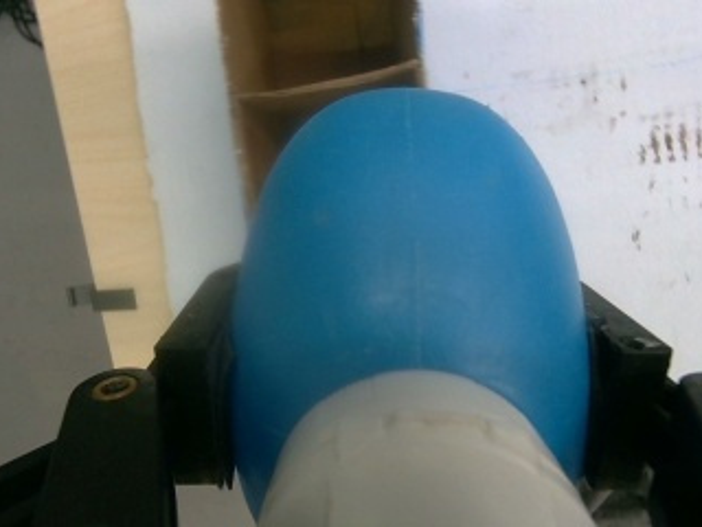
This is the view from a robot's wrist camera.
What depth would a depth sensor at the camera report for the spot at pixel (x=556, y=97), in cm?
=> 39.2 cm
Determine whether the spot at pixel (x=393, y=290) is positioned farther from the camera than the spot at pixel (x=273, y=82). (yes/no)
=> No
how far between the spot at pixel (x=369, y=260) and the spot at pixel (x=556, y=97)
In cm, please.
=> 38.5 cm
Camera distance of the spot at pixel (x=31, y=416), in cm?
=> 120.0 cm
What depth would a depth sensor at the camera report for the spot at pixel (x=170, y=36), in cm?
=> 39.8 cm
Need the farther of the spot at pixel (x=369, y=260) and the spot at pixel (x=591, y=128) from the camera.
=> The spot at pixel (x=591, y=128)
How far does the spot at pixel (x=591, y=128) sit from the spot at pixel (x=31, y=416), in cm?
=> 139.7 cm
